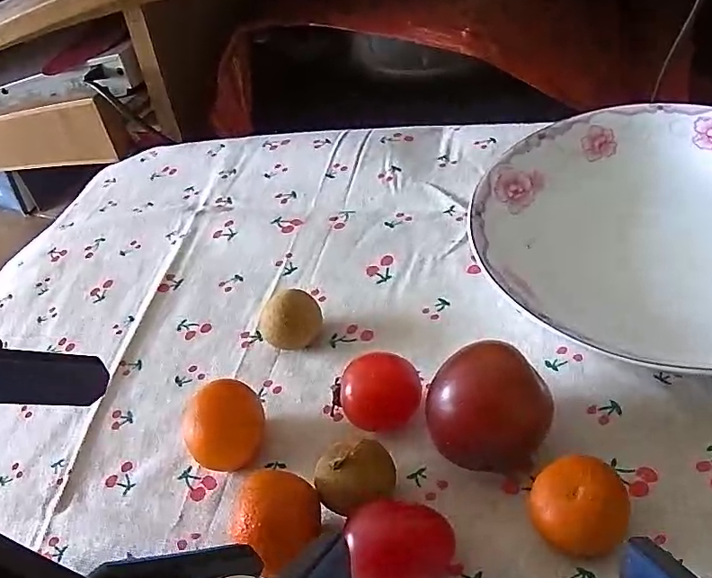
Prompt: Could you estimate how far point (582,86) is from the camera?
Response: 414 millimeters.

Prompt: Point (405,282) vs point (144,488): is the first one farther from the camera?
Response: Yes

Prompt: Find the depth of point (62,543).
Response: Around 226 millimeters.

Prompt: Is distance camera to point (532,231) smaller than 130 millimeters?
Response: No

Prompt: What's the distance to point (255,326) from the camera position?
Response: Roughly 296 millimeters from the viewpoint.

Prompt: I need to know if point (206,363) is closer than 200 millimeters to the camera.
Response: No

Prompt: Determine the distance from point (405,282) to point (255,326).
Response: Close to 69 millimeters.

